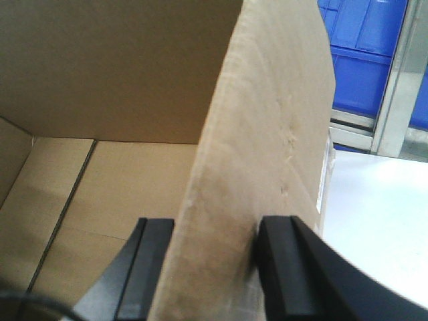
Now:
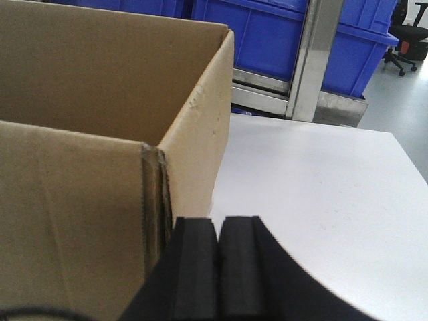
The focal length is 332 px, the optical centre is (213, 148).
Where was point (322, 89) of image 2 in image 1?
[409, 126]
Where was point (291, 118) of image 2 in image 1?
[376, 153]
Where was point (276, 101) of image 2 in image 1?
[361, 137]
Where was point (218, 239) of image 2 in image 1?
on the gripper
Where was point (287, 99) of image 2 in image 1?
[373, 135]
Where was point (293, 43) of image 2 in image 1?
[379, 83]
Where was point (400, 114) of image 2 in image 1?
out of view
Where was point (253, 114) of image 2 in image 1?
[337, 148]
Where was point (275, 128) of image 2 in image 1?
[359, 164]
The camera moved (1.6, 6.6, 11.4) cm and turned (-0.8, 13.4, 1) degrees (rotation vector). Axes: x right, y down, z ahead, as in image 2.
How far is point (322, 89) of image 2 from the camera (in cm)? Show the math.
Match in image 1: (409, 126)
Lens distortion: small
Corrected for the turn = (409, 126) rotated by (0.8, -13.4, -1) degrees = (315, 121)
Parallax in y = 121 − 89 = 32 px
Pixels from centre = 121 − 148 = -27 px
Depth = (focal length × move down − pixels from centre × move ahead) ÷ parallax = (332 × 6.6 − (-27) × 11.4) ÷ 32 = (2191.2 − (-307.8)) ÷ 32 = 2499 ÷ 32 = 78.1 cm
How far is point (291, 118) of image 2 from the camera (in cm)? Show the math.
Match in image 1: (376, 153)
Lens distortion: small
Corrected for the turn = (376, 153) rotated by (0.8, -13.4, -1) degrees = (288, 146)
Parallax in y = 146 − 118 = 28 px
Pixels from centre = 146 − 148 = -2 px
Depth = (focal length × move down − pixels from centre × move ahead) ÷ parallax = (332 × 6.6 − (-2) × 11.4) ÷ 28 = (2191.2 − (-22.8)) ÷ 28 = 2214 ÷ 28 = 79.1 cm
